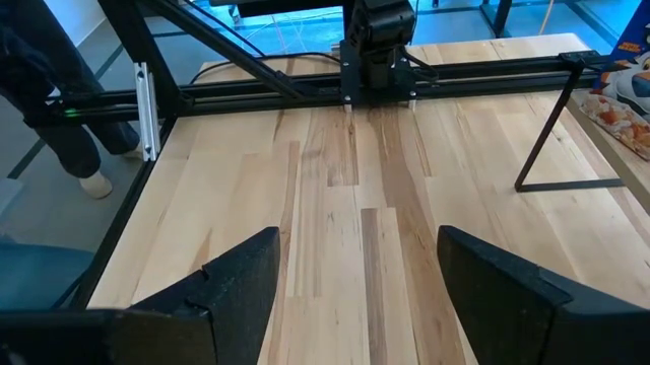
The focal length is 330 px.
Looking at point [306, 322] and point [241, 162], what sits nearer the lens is point [306, 322].
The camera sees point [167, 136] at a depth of 0.557 m.
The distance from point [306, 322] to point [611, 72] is 0.362 m.
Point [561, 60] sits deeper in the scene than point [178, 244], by 0.154 m.
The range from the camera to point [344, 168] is 0.473 m.
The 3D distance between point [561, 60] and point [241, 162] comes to 0.573 m.
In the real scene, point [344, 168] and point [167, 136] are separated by 0.316 m, point to point.
